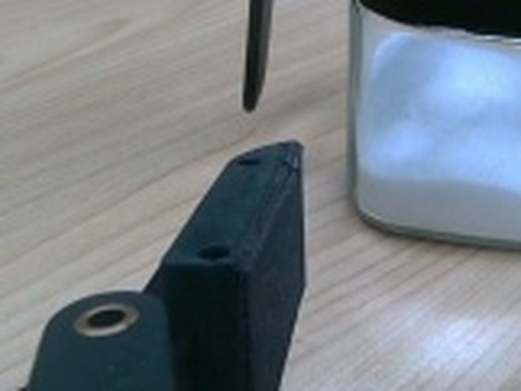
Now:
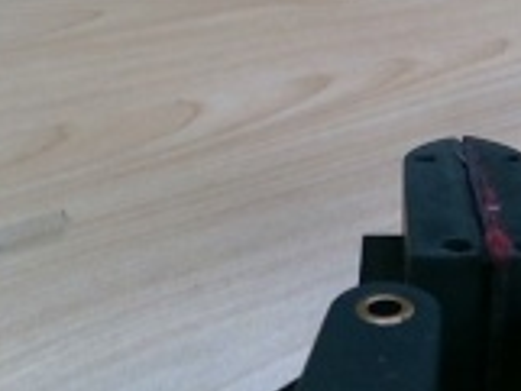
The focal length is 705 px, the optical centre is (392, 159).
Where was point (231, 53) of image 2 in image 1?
[28, 17]
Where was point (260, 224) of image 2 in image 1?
[60, 132]
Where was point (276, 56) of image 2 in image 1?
[73, 12]
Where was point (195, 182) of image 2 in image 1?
out of view
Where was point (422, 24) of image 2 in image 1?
out of view
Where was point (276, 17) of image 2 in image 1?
out of view
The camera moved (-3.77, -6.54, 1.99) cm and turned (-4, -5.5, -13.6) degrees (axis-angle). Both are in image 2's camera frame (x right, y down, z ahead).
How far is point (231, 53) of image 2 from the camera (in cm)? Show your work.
Same point in image 1: (28, 17)
Lens distortion: small
Without the rotation = (28, 17) rotated by (4, 5.5, 13.6) degrees = (151, -100)
Shift in y = -100 - 53 = -153 px
Pixels from centre = -100 - 159 = -259 px
Depth = (focal length · move down - pixels from centre · move ahead) / shift = (705 · (-6.54) - (-259) · 1.99) / (-153) = (-4610.7 - (-515.41)) / (-153) = -4095.29 / (-153) = 26.8 cm
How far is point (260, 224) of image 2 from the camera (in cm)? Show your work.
Same point in image 1: (60, 132)
Lens distortion: small
Without the rotation = (60, 132) rotated by (4, 5.5, 13.6) degrees = (157, 18)
Shift in y = 18 - 224 = -206 px
Pixels from centre = 18 - 159 = -141 px
Depth = (focal length · move down - pixels from centre · move ahead) / shift = (705 · (-6.54) - (-141) · 1.99) / (-206) = (-4610.7 - (-280.59)) / (-206) = -4330.11 / (-206) = 21.0 cm
